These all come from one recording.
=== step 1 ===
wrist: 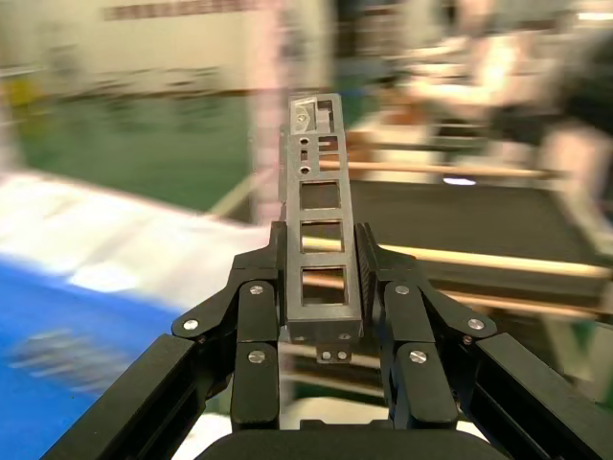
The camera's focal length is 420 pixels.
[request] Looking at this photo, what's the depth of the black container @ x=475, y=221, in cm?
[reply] 133.7 cm.
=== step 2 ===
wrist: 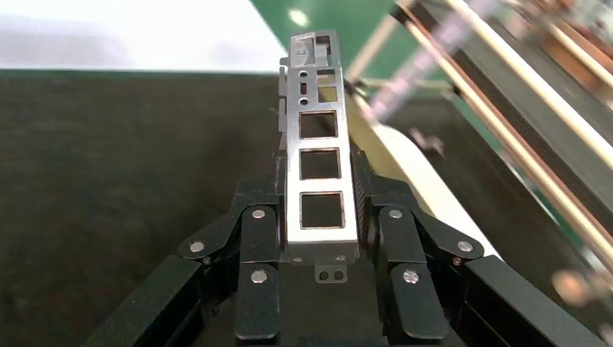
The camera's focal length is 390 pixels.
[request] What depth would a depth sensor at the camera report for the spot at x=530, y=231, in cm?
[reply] 135.9 cm.
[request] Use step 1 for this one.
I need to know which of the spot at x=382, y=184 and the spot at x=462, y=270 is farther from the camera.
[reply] The spot at x=382, y=184.
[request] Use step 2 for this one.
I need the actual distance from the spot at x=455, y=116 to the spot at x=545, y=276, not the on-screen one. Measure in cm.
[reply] 64.4 cm.
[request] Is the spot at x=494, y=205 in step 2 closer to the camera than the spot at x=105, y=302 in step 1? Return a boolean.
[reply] False
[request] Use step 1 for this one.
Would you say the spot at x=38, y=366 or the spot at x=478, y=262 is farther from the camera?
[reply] The spot at x=478, y=262.
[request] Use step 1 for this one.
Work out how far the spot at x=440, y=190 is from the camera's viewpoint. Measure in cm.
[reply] 158.2 cm.
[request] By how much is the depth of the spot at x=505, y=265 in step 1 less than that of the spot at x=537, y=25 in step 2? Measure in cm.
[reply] 25.2 cm.
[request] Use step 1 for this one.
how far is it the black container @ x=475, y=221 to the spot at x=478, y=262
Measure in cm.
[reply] 33.4 cm.
